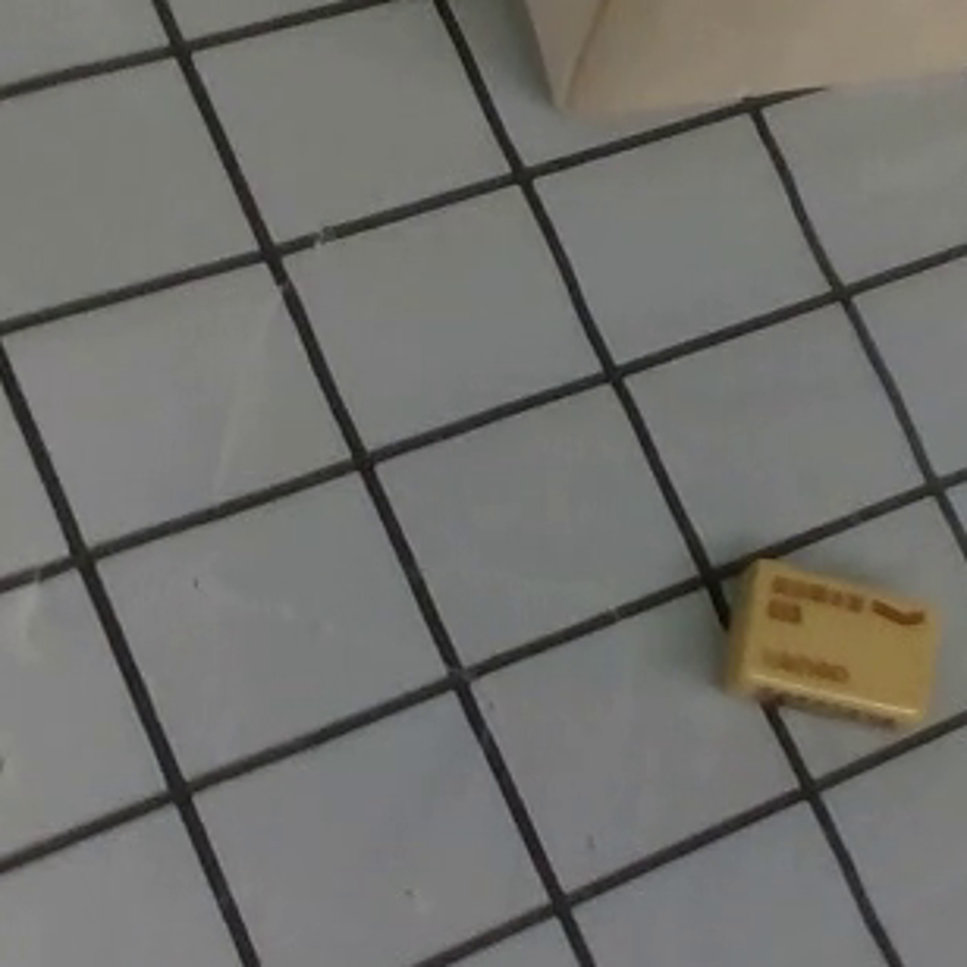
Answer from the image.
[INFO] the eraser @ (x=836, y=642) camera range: 33 centimetres
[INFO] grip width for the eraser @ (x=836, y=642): 2 centimetres
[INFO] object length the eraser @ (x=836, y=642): 4 centimetres
